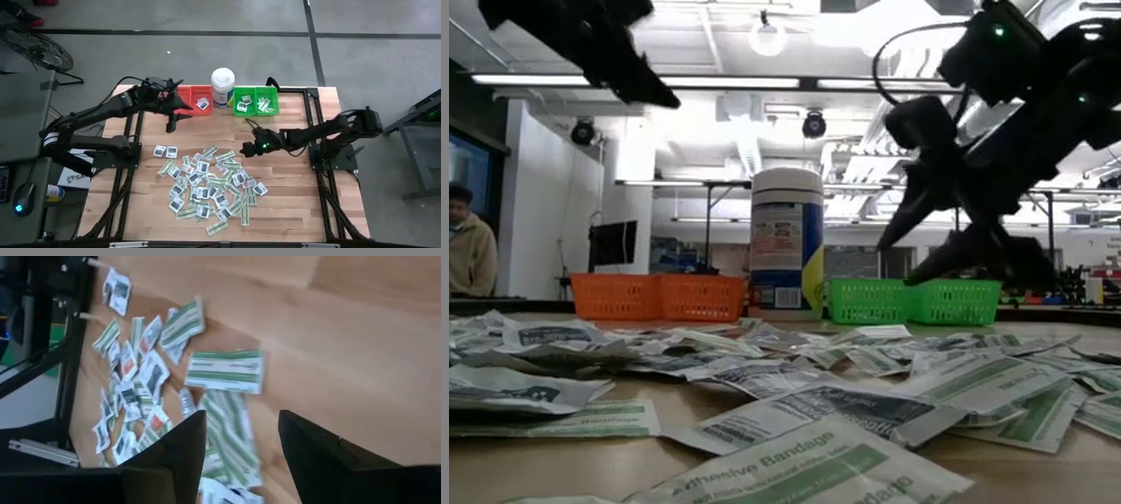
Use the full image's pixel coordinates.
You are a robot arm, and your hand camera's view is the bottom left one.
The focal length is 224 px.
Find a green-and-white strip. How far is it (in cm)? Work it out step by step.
Position in the image: (226, 371)
Edge pixels: (223, 390), (226, 352)
Size in the image = √((226 - 223)² + (390 - 352)²) = 38 px
True size ≈ 3.4 cm
Depth = focal length × true size / size in the image = 224 × 3.4 / 38 = 20.0 cm
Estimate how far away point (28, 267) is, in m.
0.392
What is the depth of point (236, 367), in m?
0.189
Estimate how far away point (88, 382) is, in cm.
46.7
